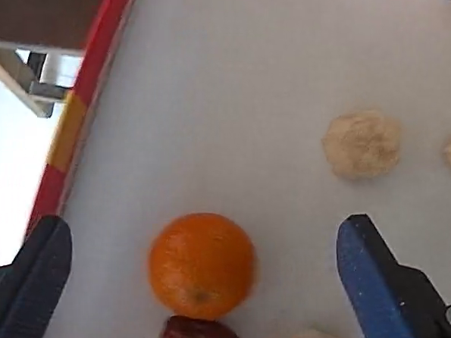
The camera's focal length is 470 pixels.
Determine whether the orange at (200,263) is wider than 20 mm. yes
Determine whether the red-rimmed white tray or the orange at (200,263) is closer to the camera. Pretty sure it's the orange.
